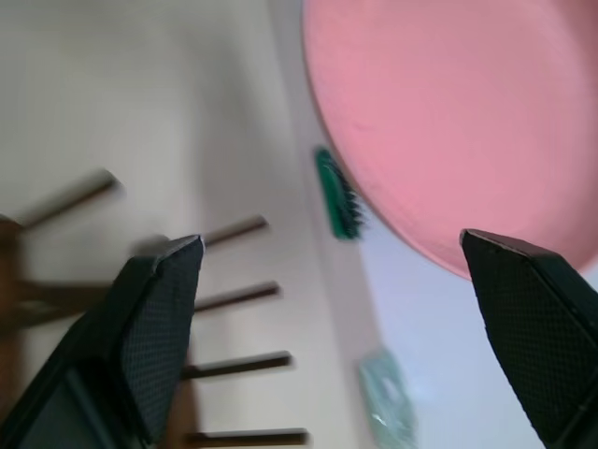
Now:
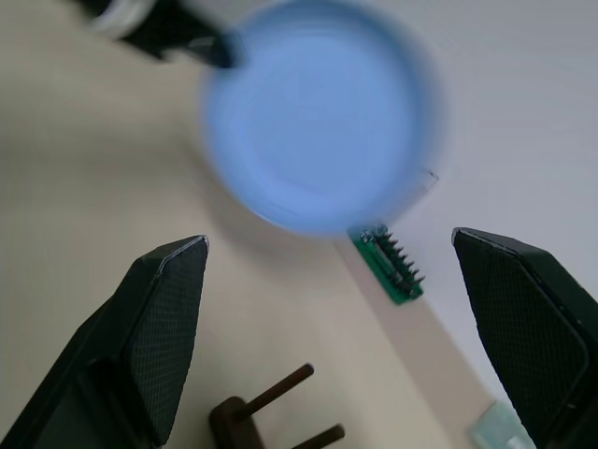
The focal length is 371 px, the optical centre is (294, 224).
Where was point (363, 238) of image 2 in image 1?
[325, 164]
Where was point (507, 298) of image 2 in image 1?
on the gripper
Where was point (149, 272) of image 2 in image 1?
on the gripper
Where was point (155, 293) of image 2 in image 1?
on the gripper
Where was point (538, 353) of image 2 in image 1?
on the gripper
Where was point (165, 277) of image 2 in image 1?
on the gripper
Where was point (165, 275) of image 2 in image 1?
on the gripper
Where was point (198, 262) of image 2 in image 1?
on the gripper
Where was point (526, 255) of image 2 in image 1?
on the gripper
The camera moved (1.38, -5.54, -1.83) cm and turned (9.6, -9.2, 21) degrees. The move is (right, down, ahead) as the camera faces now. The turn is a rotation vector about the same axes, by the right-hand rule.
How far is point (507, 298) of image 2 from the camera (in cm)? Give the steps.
Same point in image 1: it moves with the camera, so can't triangulate
Depth: about 7.6 cm
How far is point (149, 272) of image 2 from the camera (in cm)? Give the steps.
Same point in image 1: it moves with the camera, so can't triangulate
Depth: about 7.1 cm
